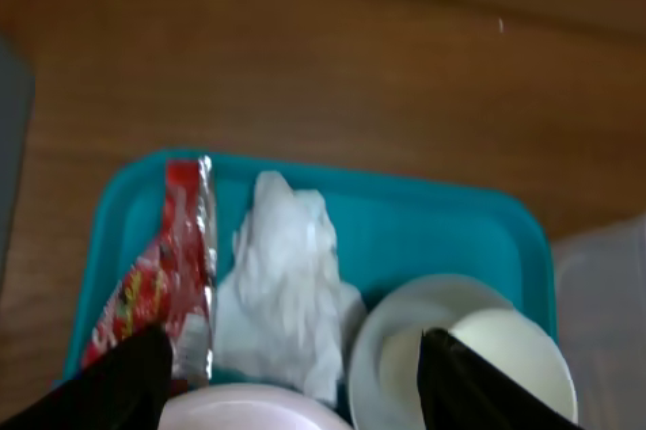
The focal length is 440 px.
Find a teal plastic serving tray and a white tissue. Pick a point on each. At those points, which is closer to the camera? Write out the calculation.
Teal plastic serving tray: pixel (421, 228), depth ≈ 30.8 cm
White tissue: pixel (291, 311), depth ≈ 25.0 cm
Comparison: 25.0 < 30.8
Closer to the camera: white tissue
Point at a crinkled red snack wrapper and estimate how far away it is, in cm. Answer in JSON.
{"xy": [164, 292], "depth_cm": 25.6}
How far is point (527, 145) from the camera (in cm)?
34.7
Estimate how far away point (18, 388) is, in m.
0.243
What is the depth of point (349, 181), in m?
0.293
